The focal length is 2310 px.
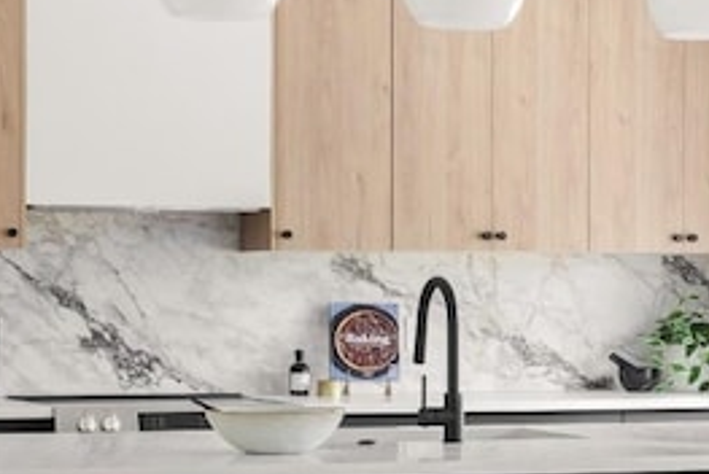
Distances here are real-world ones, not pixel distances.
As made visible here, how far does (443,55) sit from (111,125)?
1.10m

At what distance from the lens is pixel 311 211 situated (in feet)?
23.4

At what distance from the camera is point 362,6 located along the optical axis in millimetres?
7188

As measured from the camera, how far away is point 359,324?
24.6 ft

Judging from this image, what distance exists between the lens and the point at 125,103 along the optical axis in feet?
22.7

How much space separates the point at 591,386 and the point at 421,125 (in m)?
1.22

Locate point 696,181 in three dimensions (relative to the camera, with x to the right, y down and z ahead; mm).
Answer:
(1129, -182, 7573)

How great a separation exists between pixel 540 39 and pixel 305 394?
1364 mm

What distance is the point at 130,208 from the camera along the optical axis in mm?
7138

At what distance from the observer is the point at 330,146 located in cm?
715

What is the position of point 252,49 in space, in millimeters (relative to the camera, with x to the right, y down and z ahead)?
(-312, -571, 7057)

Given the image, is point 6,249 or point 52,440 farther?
point 6,249

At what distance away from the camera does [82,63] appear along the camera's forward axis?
6871 millimetres

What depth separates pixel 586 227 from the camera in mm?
7428

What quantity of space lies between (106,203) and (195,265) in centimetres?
55

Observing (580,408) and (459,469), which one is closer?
(459,469)

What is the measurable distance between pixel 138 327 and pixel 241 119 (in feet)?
2.55

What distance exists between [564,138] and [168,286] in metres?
1.35

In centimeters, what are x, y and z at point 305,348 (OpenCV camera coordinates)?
(-16, 36, 749)

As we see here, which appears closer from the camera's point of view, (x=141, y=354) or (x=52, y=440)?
(x=52, y=440)

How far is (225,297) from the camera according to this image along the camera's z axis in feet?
24.3
